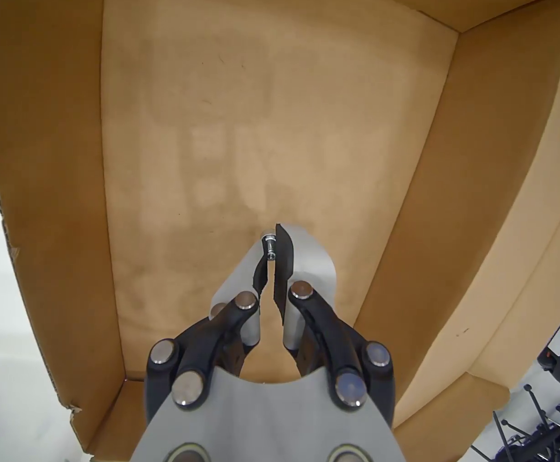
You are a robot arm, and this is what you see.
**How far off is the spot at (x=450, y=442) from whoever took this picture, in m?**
0.190 m

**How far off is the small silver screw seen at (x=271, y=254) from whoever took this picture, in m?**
0.119 m

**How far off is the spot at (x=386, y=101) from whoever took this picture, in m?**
0.140 m

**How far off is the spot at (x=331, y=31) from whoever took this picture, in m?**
0.120 m

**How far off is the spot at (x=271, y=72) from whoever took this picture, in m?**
0.125 m

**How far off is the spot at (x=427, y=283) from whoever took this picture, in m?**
0.144 m

